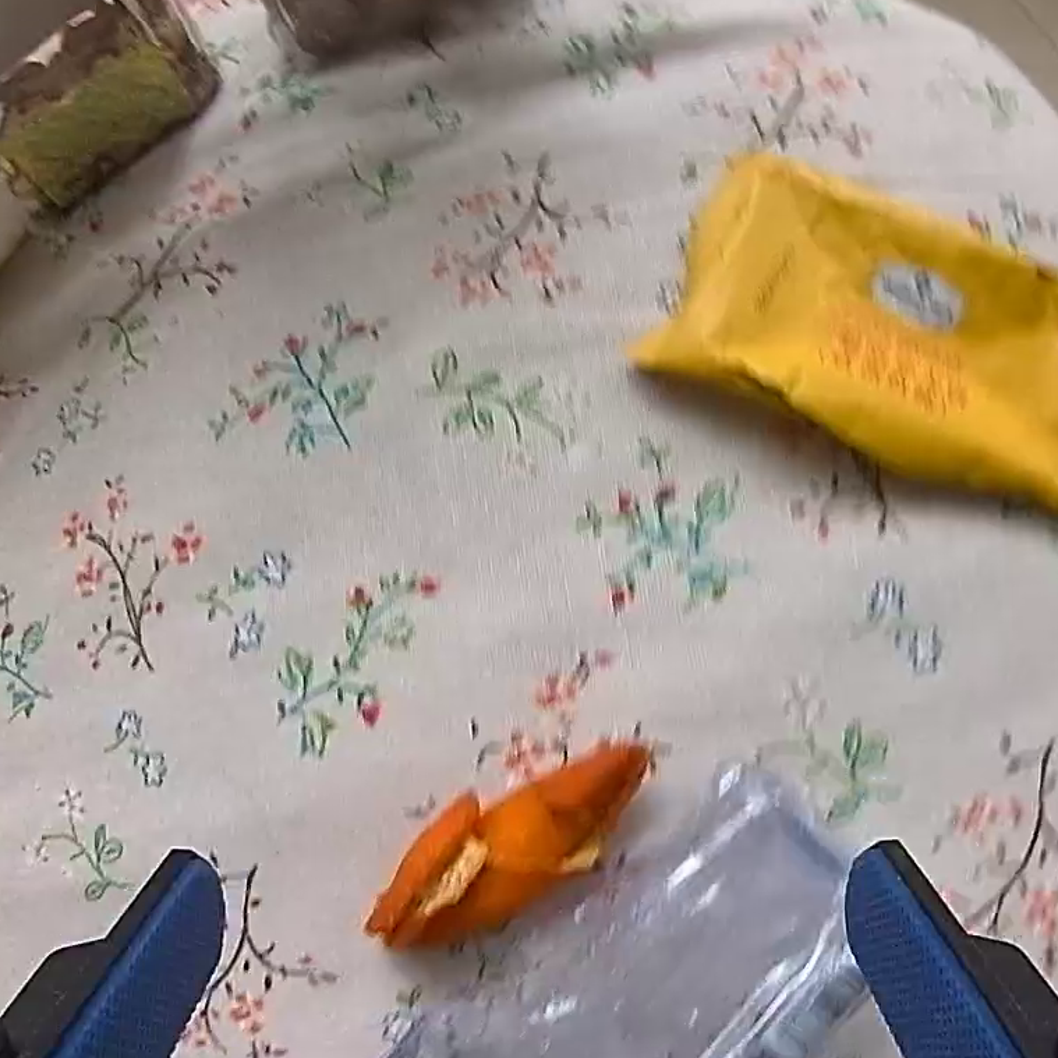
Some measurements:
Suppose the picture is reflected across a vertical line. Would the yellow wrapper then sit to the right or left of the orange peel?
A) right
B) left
B
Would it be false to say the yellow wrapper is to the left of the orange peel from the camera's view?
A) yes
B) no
A
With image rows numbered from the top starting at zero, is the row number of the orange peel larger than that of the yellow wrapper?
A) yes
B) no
A
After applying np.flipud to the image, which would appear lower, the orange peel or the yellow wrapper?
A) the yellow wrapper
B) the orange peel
A
